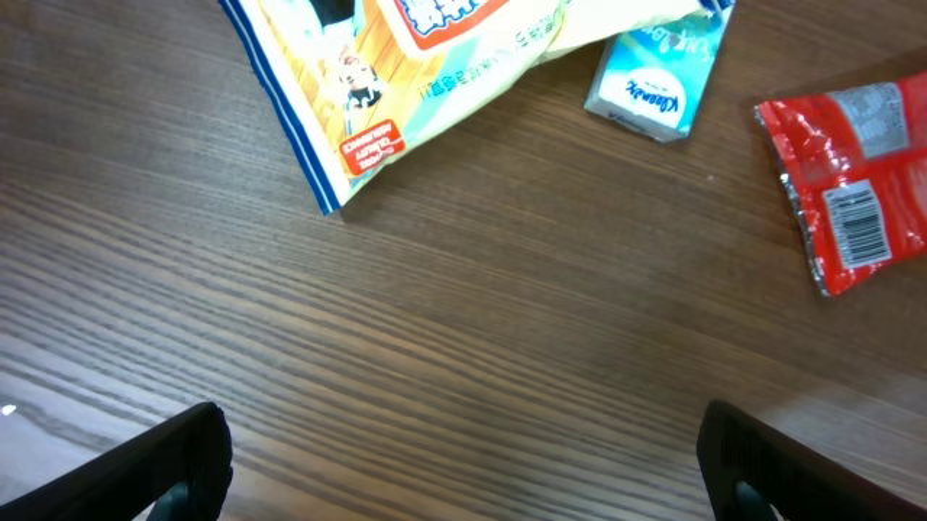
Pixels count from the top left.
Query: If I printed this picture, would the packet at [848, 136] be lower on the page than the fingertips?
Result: no
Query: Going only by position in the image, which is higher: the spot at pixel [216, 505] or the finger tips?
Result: the finger tips
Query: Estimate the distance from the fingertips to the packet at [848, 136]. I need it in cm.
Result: 28.5 centimetres
